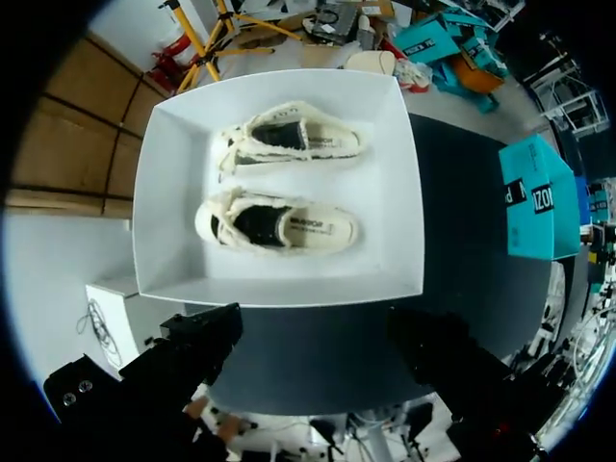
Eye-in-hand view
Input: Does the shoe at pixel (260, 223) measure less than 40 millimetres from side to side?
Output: No
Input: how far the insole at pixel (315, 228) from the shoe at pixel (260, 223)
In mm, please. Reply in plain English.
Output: The 3D distance between the insole at pixel (315, 228) and the shoe at pixel (260, 223) comes to 87 millimetres.
